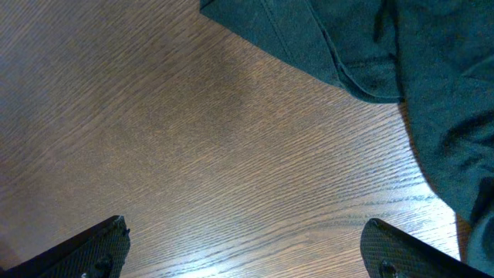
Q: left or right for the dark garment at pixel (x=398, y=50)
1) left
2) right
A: 2) right
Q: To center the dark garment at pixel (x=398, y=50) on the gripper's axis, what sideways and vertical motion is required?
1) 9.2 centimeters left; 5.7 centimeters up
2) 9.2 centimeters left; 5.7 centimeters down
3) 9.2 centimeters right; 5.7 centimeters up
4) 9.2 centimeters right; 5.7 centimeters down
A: 3) 9.2 centimeters right; 5.7 centimeters up
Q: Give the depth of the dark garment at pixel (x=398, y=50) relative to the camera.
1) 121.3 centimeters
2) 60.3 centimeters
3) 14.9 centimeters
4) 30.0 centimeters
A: 3) 14.9 centimeters
